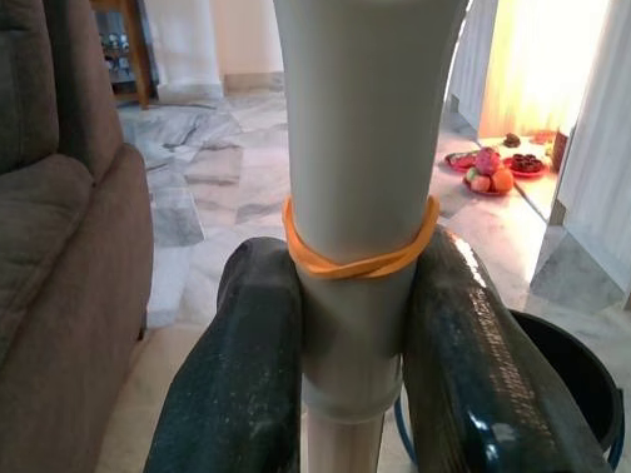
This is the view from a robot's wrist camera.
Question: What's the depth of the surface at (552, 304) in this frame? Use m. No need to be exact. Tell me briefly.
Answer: The surface at (552, 304) has a depth from the camera of 1.24 m.

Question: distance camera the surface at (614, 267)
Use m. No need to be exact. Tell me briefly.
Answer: From the viewpoint of this photo, the surface at (614, 267) is 1.28 m away.

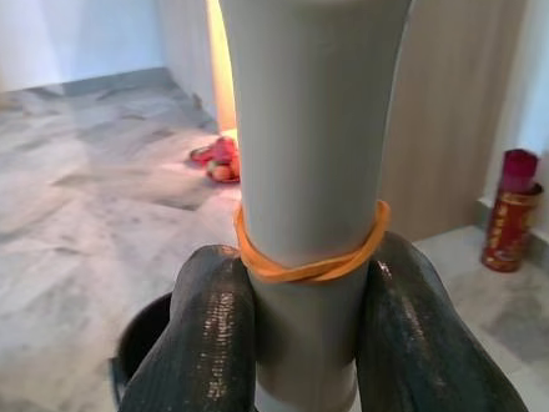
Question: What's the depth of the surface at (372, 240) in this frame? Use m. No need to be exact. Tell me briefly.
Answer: The surface at (372, 240) has a depth from the camera of 0.08 m.

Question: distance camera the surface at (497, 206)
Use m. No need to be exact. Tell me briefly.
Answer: From the viewpoint of this photo, the surface at (497, 206) is 1.26 m away.

